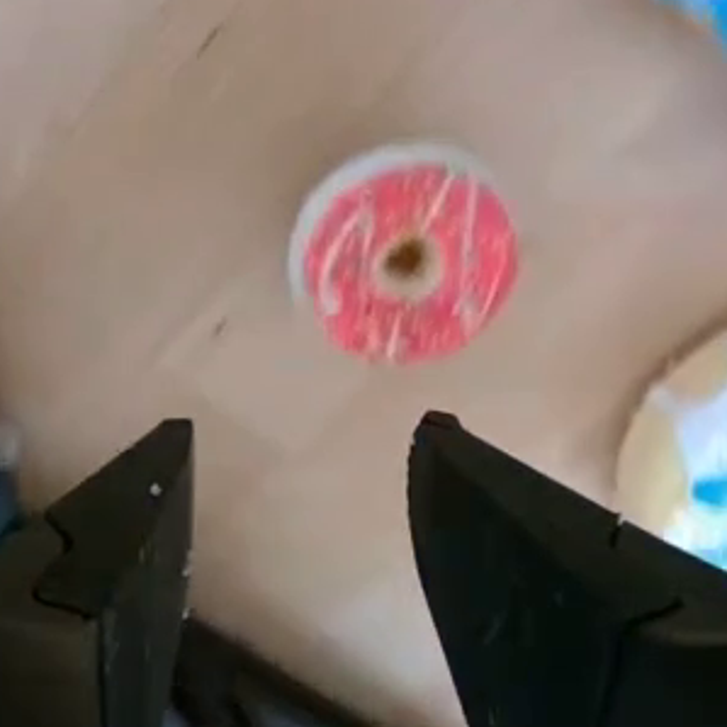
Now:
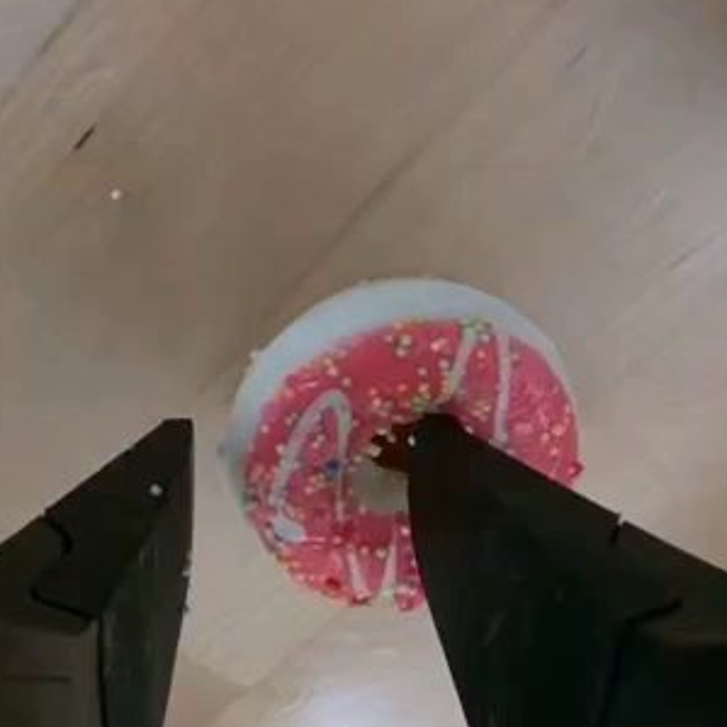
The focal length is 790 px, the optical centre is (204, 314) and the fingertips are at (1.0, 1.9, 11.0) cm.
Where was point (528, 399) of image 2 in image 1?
[486, 225]
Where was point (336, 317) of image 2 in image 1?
[366, 164]
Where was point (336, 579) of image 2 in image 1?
[360, 340]
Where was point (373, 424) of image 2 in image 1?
[386, 234]
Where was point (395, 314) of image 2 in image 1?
[403, 163]
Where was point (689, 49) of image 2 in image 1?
out of view
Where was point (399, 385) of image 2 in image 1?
[403, 208]
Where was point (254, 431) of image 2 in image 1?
[310, 234]
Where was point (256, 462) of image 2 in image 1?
[311, 255]
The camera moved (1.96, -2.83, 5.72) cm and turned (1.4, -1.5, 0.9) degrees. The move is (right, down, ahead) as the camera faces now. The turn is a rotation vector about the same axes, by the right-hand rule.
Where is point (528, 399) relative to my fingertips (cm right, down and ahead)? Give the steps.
Same point in image 1: (486, 225)
Lens distortion: small
Corrected for the turn = (486, 225) rotated by (-1.4, 1.5, -0.9) degrees = (507, 239)
Parallax in y = 239 - 399 = -160 px
Pixels from centre = 239 - 314 = -75 px
Depth = (focal length × move down - pixels from centre × move ahead) / parallax = (790 × (-2.83) - (-75) × 5.72) / (-160) = (-2235.7 - (-429)) / (-160) = -1806.7 / (-160) = 11.3 cm
Right of the camera = (x - centre x) × depth / focal length = (528 - 204) × 11.3 / 790 = 4.6 cm
Down from the camera = (y - centre y) × depth / focal length = (399 - 314) × 11.3 / 790 = 1.2 cm
From the fingertips = (right, down, depth) - fingertips = (4.6, 1.2, 11.3) - (1.0, 1.9, 11.0) = (3.6, -0.7, 0.3) cm
Between the fingers? maybe
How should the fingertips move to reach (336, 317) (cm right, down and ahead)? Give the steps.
Same point in image 1: (366, 164)
Lens distortion: small
Corrected for the turn = (366, 164) rotated by (-1.4, 1.5, -0.9) degrees = (385, 180)
Parallax in y = 180 - 317 = -137 px
Pixels from centre = 180 - 314 = -134 px
Depth = (focal length × move down - pixels from centre × move ahead) / parallax = (790 × (-2.83) - (-134) × 5.72) / (-137) = (-2235.7 - (-766.48)) / (-137) = -1469.22 / (-137) = 10.7 cm
Right of the camera = (x - centre x) × depth / focal length = (336 - 204) × 10.7 / 790 = 1.8 cm
Down from the camera = (y - centre y) × depth / focal length = (317 - 314) × 10.7 / 790 = 0.0 cm
From the fingertips = (right, down, depth) - fingertips = (1.8, 0.0, 10.7) - (1.0, 1.9, 11.0) = (0.8, -1.9, -0.3) cm
Between the fingers? no
